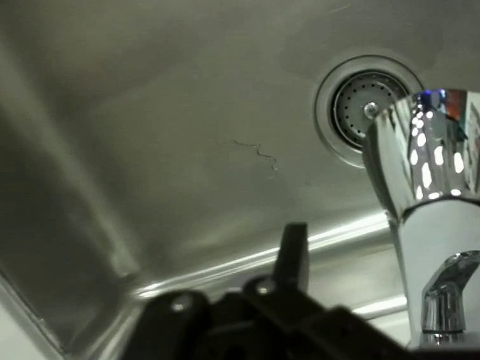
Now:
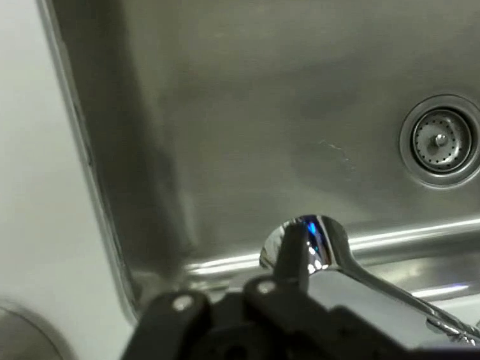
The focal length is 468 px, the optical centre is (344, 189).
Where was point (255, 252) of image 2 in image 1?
[200, 266]
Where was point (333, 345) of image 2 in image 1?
on the gripper
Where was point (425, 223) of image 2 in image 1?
[375, 209]
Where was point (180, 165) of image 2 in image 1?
[99, 194]
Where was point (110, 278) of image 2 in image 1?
[27, 338]
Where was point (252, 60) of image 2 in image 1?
[128, 69]
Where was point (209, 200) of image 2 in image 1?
[140, 222]
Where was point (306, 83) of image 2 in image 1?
[194, 80]
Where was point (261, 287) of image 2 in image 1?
on the gripper
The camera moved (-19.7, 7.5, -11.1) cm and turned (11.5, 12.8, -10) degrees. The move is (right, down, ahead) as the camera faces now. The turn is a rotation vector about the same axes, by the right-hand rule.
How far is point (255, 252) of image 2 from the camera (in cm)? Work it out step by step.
Match in image 1: (200, 266)
Lens distortion: small
With the camera's turn undone = (200, 266) rotated by (-11.5, -12.8, 10) degrees = (41, 340)
Shift in x = 41 - 255 = -214 px
Pixels from centre = 41 - 344 = -303 px
Depth = (focal length * move right - pixels from centre * move ahead) / shift = (468 * (-19.7) - (-303) * (-11.1)) / (-214) = (-9219.6 - 3363.3) / (-214) = -12582.9 / (-214) = 58.8 cm
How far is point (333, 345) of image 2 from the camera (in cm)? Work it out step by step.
Match in image 1: it moves with the camera, so can't triangulate
Depth ~ 8.7 cm
